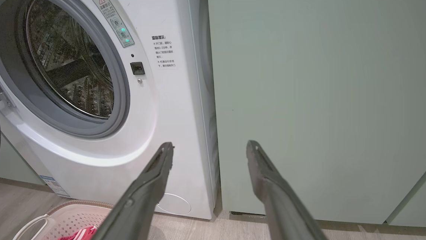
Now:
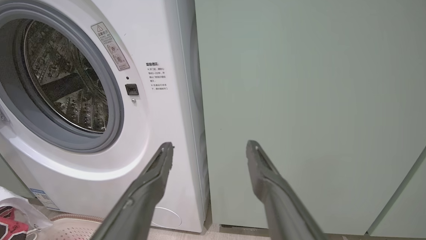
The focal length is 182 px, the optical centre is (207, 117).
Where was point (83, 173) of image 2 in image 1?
[91, 159]
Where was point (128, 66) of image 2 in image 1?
[132, 42]
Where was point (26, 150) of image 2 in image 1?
[34, 136]
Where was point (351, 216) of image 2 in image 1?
[371, 204]
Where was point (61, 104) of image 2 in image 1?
[67, 90]
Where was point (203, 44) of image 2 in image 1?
[214, 13]
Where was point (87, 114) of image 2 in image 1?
[94, 101]
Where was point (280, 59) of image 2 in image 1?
[301, 27]
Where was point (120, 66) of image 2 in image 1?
[125, 42]
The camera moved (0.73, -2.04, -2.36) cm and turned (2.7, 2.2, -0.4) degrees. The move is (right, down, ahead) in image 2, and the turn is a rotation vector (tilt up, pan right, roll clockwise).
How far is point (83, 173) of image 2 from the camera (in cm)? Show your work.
In image 1: (91, 159)
Lens distortion: small
Corrected for the turn = (91, 159) rotated by (-2.7, -2.2, 0.4) degrees = (79, 168)
Parallax in y = 168 − 173 = -5 px, too small to triangulate
Estimated depth ≈ 51.2 cm
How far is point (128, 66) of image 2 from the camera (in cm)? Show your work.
In image 1: (132, 42)
Lens distortion: small
Corrected for the turn = (132, 42) rotated by (-2.7, -2.2, 0.4) degrees = (126, 50)
Parallax in y = 50 − 66 = -16 px
Pixels from centre = 50 − 117 = -67 px
Depth = (focal length × move down − pixels from centre × move ahead) / parallax = (182 × (-2.04) − (-67) × (-2.36)) / (-16) = (-371.28 − 158.12) / (-16) = -529.4 / (-16) = 33.1 cm
